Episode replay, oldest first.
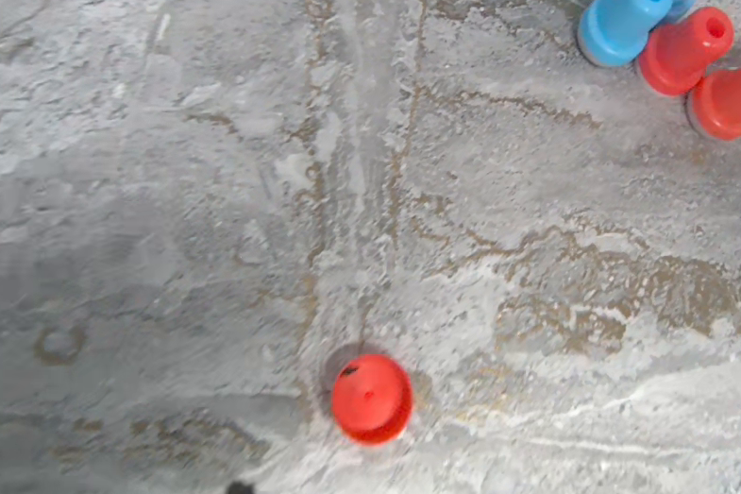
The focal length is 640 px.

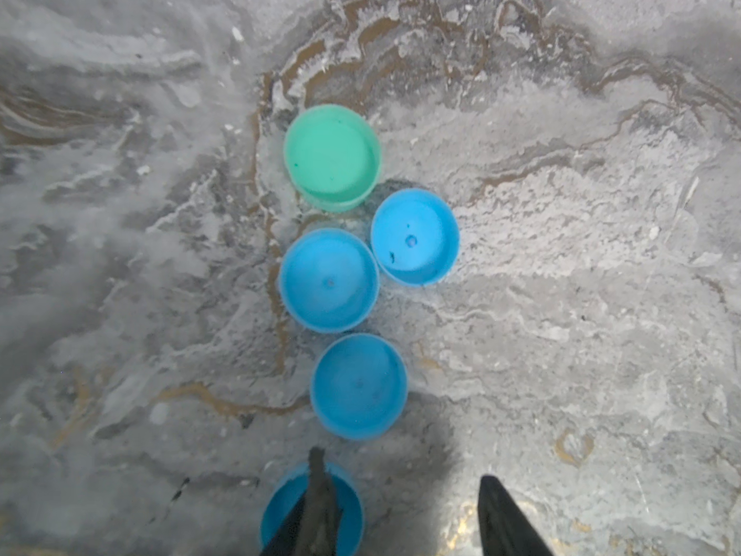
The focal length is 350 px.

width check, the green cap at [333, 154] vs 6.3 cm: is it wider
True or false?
False.
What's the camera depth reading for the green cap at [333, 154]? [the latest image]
Somewhere near 9.8 cm.
